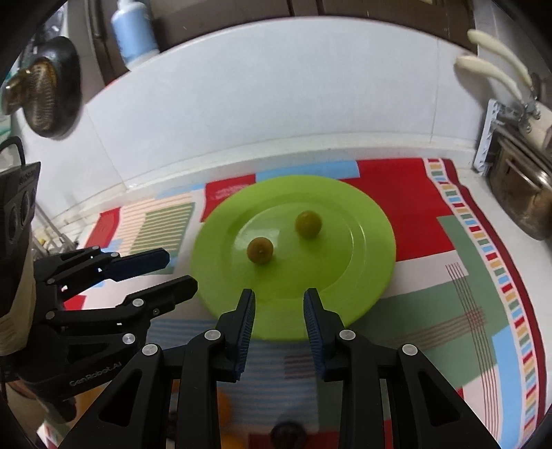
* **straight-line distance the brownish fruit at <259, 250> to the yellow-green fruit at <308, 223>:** 58mm
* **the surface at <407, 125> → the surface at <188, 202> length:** 387mm
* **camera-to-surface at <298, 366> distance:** 152mm
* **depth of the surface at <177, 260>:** 251mm
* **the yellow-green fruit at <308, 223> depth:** 224mm
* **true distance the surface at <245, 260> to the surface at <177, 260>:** 97mm
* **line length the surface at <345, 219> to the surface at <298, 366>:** 166mm
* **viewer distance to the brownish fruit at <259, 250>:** 215mm
